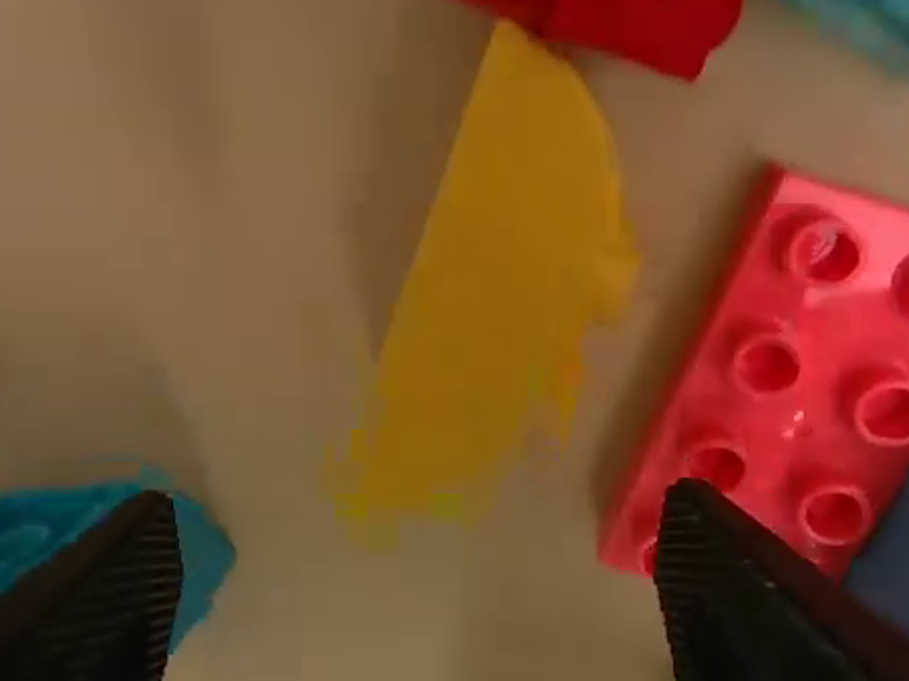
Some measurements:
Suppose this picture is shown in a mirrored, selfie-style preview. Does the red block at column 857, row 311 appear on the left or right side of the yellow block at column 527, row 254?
left

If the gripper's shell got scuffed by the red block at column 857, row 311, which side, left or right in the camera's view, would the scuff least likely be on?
left

